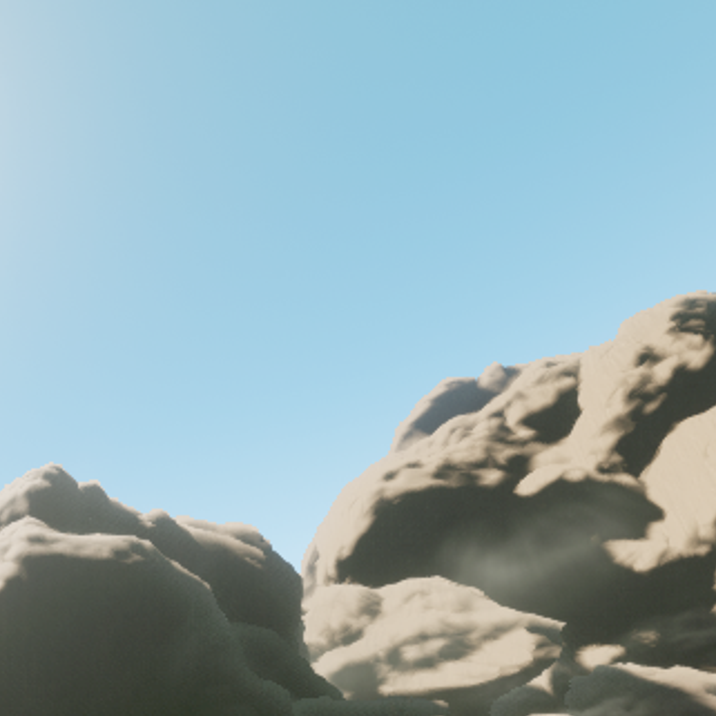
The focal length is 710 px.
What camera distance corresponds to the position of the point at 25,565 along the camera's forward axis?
37.7 m

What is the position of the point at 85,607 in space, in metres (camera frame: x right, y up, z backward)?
(-15.36, -14.27, -36.71)

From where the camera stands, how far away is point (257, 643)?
171ft

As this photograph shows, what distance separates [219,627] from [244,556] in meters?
19.6

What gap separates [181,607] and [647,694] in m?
62.7

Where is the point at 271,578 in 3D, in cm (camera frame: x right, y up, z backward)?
(-829, -2091, -6327)

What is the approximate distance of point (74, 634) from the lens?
3465 centimetres

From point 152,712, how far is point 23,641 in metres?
7.94

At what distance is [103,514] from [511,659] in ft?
156

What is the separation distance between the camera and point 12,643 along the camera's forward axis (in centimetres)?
3369

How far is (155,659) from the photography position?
36.9 meters

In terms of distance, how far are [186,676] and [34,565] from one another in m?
11.1

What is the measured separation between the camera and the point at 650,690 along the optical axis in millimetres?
80480

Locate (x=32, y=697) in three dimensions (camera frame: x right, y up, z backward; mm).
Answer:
(-16788, -17644, -32612)

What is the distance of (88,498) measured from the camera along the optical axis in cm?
5859

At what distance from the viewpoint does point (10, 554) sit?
38.6 m

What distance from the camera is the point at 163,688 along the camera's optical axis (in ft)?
119

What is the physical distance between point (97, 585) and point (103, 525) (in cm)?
1461
